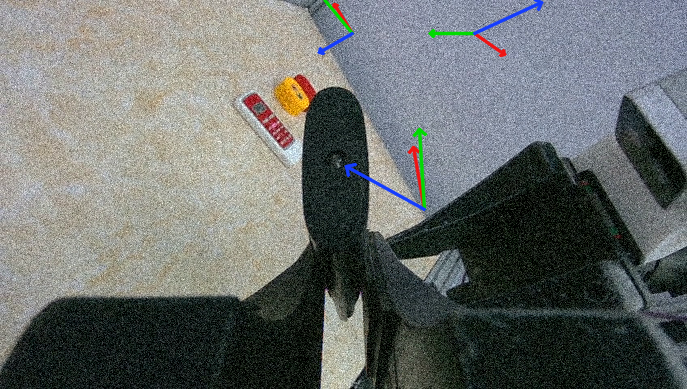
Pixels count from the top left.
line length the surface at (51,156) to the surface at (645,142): 17.3 in
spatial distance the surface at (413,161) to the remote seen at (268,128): 18.4 in
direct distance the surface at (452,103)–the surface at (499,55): 5.5 in
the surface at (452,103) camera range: 32.6 in
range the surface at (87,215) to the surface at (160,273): 3.4 in
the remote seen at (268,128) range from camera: 21.6 in
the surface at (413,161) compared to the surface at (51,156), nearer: The surface at (51,156)
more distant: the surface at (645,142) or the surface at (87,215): The surface at (87,215)
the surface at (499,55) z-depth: 29.7 in
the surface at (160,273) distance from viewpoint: 13.9 in
